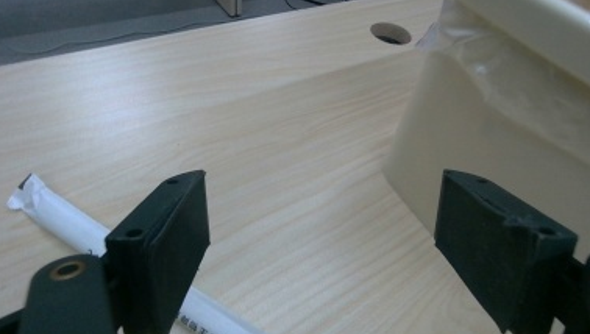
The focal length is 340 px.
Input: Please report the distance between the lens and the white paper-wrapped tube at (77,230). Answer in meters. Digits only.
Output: 0.193
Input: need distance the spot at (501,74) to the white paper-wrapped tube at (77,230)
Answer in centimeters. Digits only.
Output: 23.1
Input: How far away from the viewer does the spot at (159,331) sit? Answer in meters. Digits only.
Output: 0.069
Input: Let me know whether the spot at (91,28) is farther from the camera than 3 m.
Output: No
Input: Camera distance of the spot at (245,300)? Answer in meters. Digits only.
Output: 0.185
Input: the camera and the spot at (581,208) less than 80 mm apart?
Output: No
